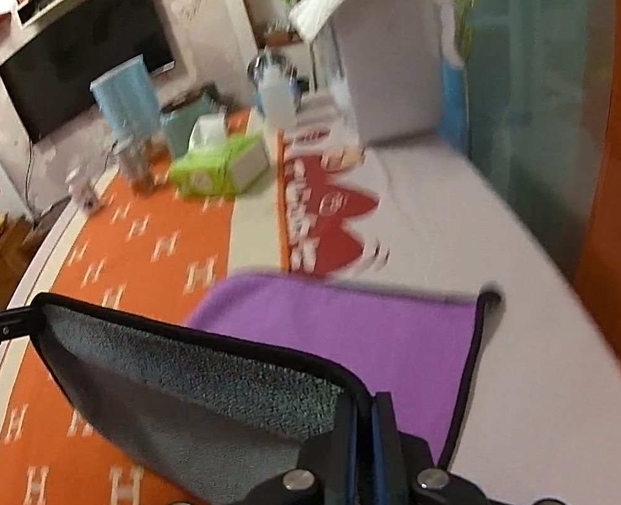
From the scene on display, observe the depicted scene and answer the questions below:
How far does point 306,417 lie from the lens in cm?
13.0

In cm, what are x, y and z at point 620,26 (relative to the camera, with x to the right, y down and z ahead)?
(20.9, -17.5, 17.1)

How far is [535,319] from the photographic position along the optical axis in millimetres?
283

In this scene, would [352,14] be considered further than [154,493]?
Yes

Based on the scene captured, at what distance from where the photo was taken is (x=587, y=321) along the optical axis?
264 mm

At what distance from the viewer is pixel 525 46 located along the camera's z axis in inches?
13.32

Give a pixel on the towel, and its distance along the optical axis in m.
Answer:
(348, 316), 0.337 m

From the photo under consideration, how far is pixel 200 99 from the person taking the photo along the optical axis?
2.174ft

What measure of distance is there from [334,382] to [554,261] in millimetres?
390

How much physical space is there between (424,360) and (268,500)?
239 millimetres

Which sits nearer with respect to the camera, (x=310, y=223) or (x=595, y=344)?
(x=595, y=344)

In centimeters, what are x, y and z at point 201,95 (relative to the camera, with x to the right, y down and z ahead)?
(-21.1, -29.8, 66.7)

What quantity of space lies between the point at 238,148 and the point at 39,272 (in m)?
0.489

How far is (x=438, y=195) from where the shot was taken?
0.451m

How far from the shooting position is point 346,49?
1.567 feet

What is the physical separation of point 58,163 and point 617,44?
275.1 centimetres

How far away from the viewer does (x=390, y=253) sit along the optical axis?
39.4 centimetres

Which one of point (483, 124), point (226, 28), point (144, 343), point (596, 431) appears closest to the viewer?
point (144, 343)
